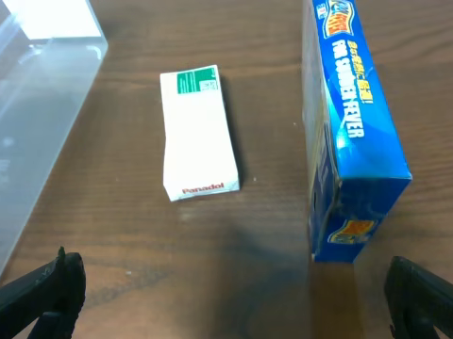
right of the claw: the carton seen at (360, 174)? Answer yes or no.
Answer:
Yes
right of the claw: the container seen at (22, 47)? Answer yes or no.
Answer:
No
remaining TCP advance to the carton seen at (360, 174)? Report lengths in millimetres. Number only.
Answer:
25
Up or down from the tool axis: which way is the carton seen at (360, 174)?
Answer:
up
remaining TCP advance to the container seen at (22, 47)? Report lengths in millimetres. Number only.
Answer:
210
